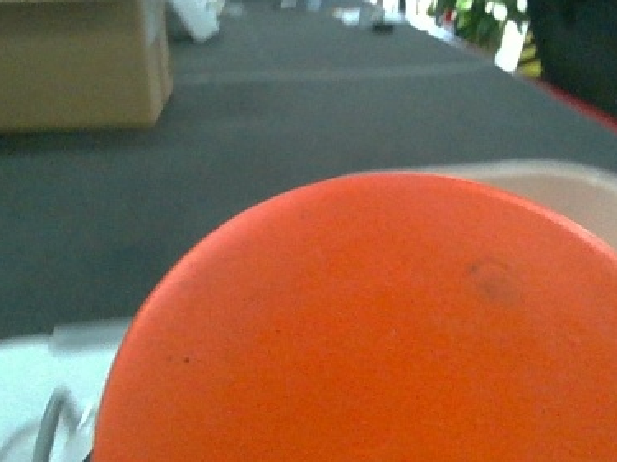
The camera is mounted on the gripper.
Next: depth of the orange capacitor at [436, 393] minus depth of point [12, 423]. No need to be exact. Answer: -0.40 m.
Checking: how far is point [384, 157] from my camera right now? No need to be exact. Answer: 1.01 m.
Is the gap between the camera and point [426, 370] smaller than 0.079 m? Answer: Yes.
